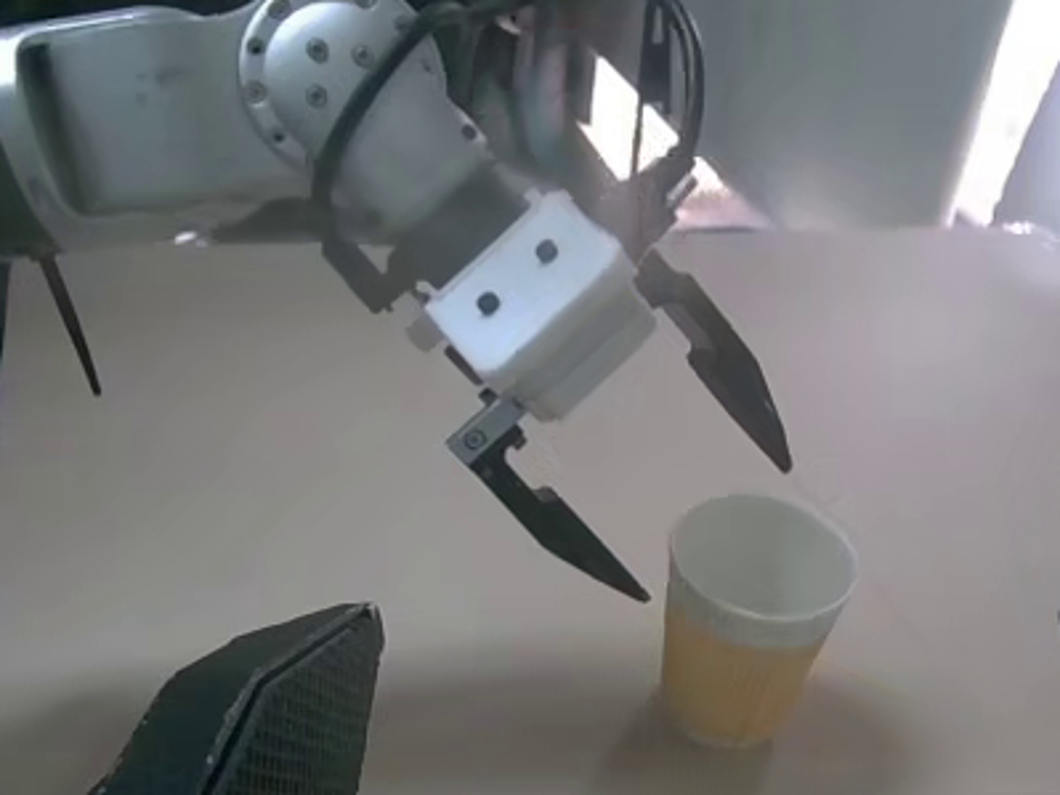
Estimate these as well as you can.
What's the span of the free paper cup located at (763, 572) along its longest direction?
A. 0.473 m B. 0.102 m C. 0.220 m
B
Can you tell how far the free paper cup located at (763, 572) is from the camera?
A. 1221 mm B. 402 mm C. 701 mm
B
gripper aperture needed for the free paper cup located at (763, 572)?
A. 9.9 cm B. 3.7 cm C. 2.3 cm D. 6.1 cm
D
